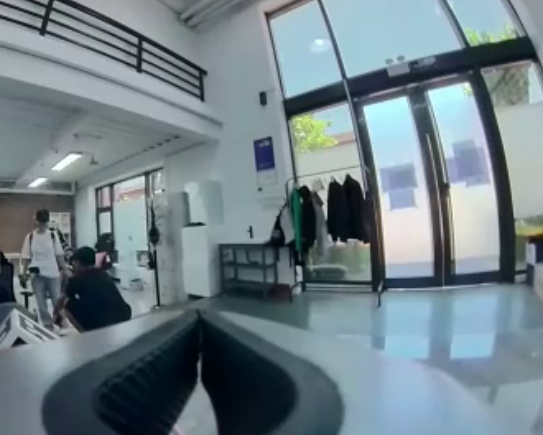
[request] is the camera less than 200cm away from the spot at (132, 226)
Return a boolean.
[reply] false
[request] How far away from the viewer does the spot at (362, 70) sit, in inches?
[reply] 118.4
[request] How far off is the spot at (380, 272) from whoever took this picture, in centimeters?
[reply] 306.5
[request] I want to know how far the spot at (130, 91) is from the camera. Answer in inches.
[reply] 87.3
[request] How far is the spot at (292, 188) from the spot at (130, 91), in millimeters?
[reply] 2295
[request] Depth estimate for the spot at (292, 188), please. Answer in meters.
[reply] 3.232
